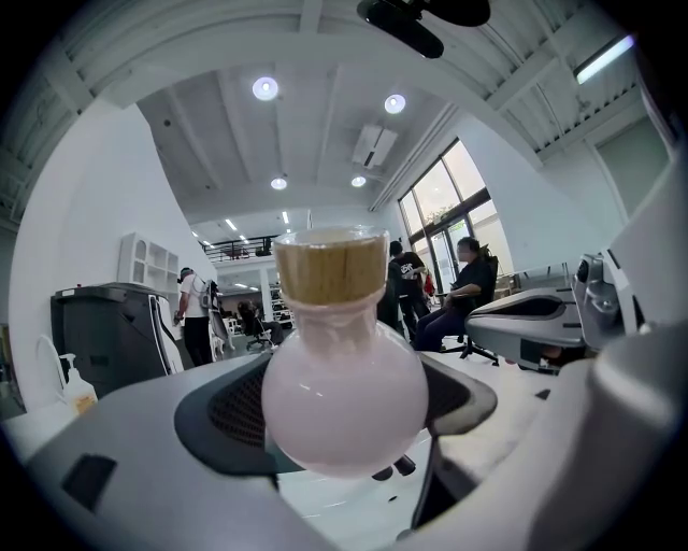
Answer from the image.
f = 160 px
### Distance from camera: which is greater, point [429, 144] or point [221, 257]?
point [221, 257]

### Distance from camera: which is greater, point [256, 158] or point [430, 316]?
point [256, 158]

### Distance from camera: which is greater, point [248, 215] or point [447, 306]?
point [248, 215]

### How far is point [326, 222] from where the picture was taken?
7.01 meters

